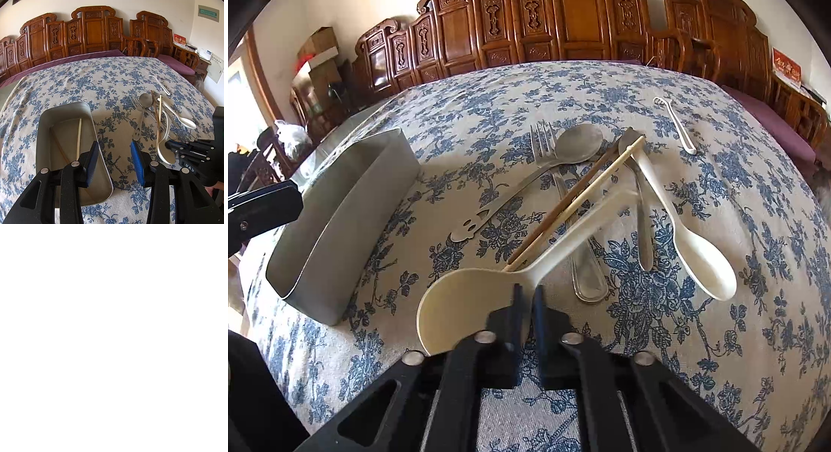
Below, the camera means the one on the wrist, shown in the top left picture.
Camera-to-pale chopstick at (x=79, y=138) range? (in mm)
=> 230 millimeters.
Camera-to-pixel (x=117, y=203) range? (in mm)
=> 137 millimeters.
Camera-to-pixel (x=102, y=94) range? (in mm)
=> 345 millimeters.
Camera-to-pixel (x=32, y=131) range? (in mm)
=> 236 millimeters.
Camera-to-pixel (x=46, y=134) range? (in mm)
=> 213 millimeters.
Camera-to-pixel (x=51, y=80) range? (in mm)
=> 425 millimeters.
